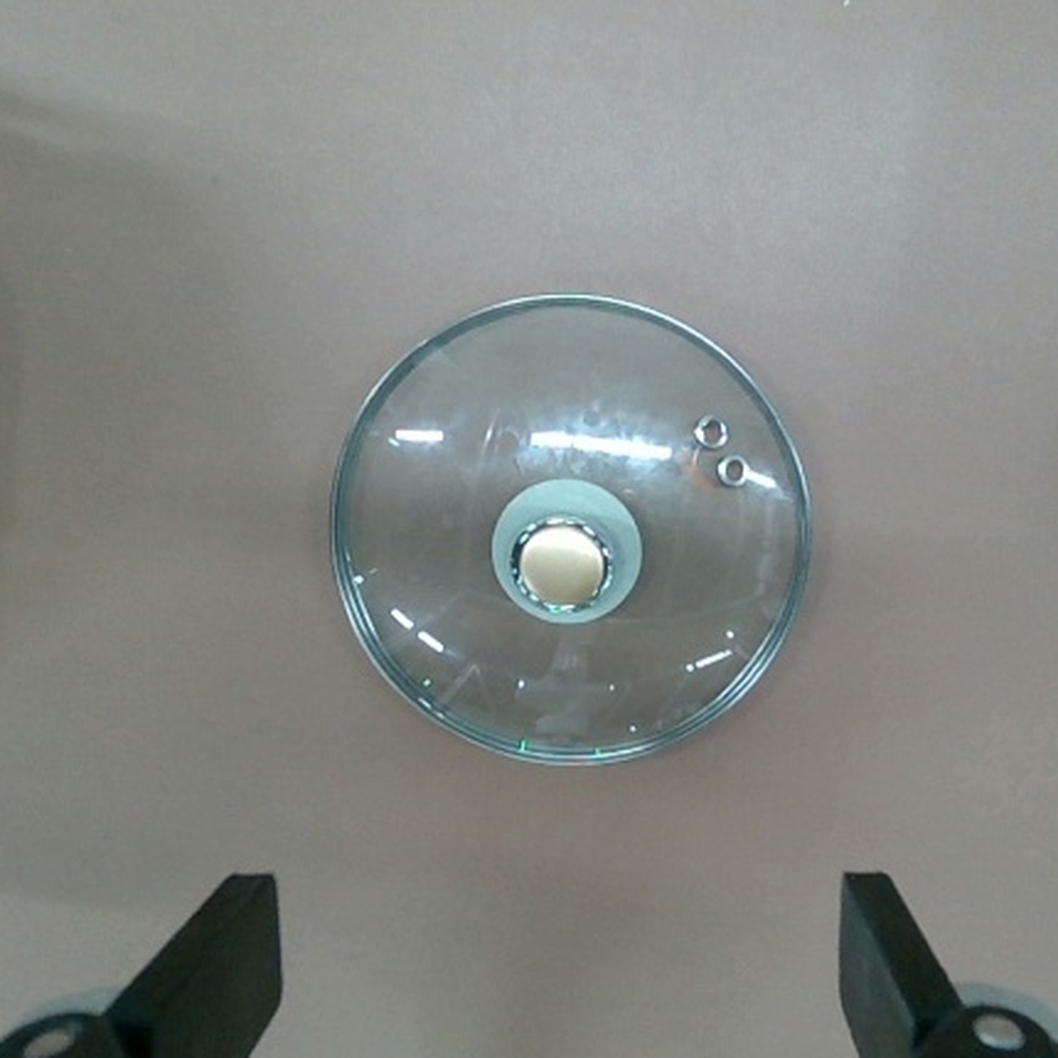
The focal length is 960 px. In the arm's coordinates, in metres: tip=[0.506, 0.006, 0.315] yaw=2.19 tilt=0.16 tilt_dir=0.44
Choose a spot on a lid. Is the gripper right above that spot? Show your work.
Lid: pixel (564, 567)
Where the gripper would land: (617, 520)
Offset right in the image ≈ -0.023 m
Offset up in the image ≈ -0.017 m
Image right, in the arm's axes = (cos(yaw), sin(yaw)) = (cos(2.19), sin(2.19)) = (-0.580, 0.814)
Image up, in the arm's axes = (-sin(yaw), cos(yaw)) = (-0.814, -0.580)
Move = offset right × image right + offset up × image up = -0.023 × (-0.580, 0.814) + (-0.017) × (-0.814, -0.580) = (0.027, -0.009) m
Target = tip + move = (0.506, 0.006) + (0.027, -0.009) = (0.533, -0.003) m
Distance to move = √(0.027² + (-0.009)²) = 0.028 m
Lined up (within 0.02 m)? 0.028 ≥ 0.02, so no
